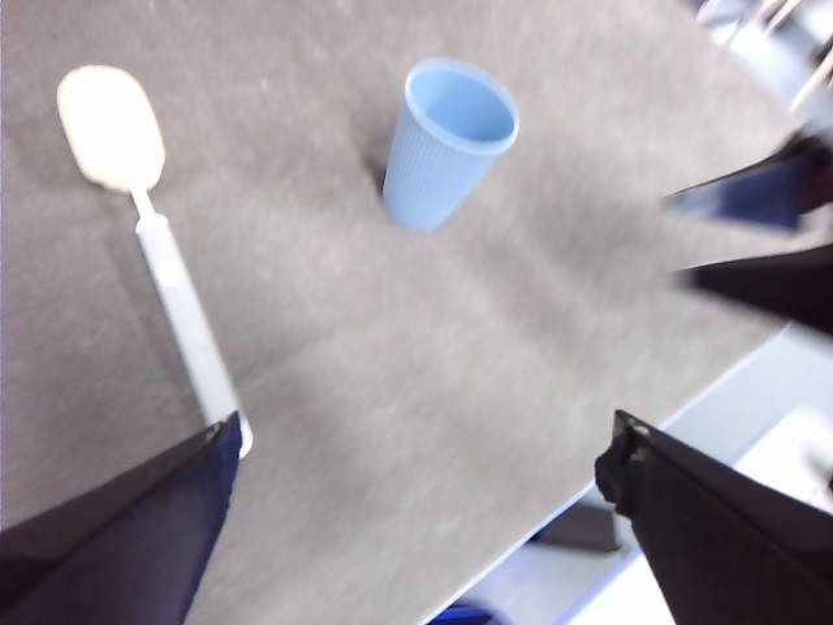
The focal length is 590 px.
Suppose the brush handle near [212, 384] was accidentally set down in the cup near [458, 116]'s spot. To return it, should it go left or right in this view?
left

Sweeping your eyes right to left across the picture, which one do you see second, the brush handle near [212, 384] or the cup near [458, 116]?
the brush handle

